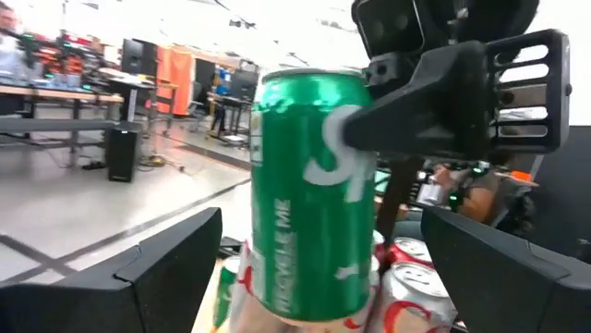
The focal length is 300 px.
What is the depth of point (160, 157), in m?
4.019
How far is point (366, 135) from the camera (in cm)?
13.6
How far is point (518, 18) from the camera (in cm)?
21.3
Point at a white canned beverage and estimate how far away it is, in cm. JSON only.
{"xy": [251, 319], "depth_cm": 28.3}
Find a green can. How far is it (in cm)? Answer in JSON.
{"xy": [312, 174], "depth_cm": 13.4}
